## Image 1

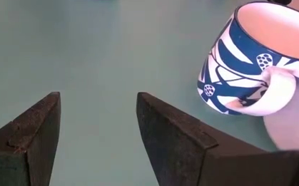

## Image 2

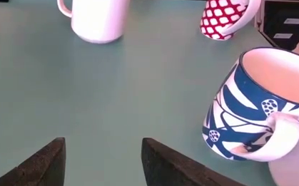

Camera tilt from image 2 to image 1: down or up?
down
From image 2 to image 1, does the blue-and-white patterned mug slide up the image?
yes
